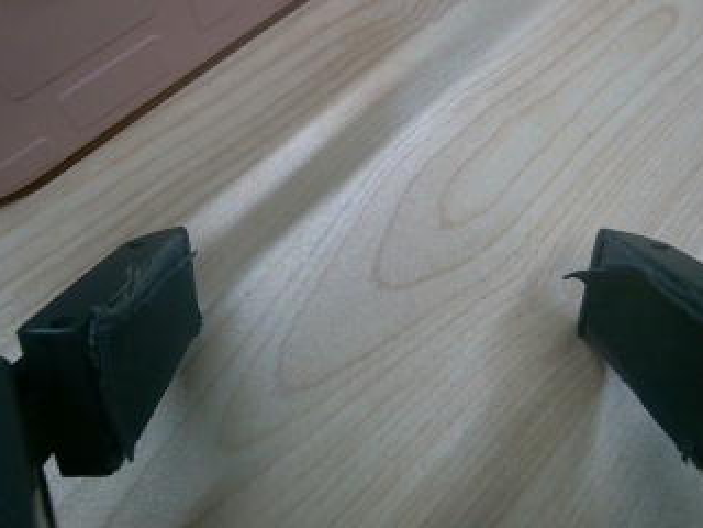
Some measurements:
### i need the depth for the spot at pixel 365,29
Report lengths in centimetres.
13.7 centimetres

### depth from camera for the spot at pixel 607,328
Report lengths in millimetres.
83 millimetres

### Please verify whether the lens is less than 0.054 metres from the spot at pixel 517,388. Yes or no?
No

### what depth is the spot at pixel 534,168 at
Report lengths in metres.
0.117 metres

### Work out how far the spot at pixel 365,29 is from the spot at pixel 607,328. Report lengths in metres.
0.103 metres

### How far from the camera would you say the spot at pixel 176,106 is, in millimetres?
125 millimetres

